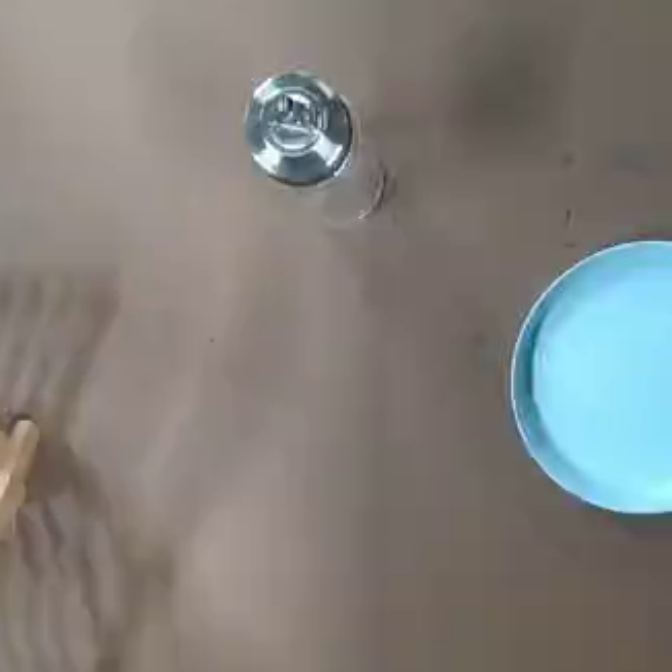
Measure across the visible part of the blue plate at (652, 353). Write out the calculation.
Actual size ≈ 18.7 cm
Edge pixels: (649, 242), (649, 512)
Size in the image = 512 − 242 = 270 px
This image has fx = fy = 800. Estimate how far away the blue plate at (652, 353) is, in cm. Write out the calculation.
Depth = focal length × actual size ÷ size in the image = 800 × 18.7 ÷ 270 = 55.4 cm
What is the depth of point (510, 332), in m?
0.561
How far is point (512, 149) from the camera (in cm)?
54.0
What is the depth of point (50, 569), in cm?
61.0
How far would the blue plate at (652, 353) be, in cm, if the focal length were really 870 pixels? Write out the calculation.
Depth = focal length × actual size ÷ size in the image = 870 × 18.7 ÷ 270 = 60.3 cm
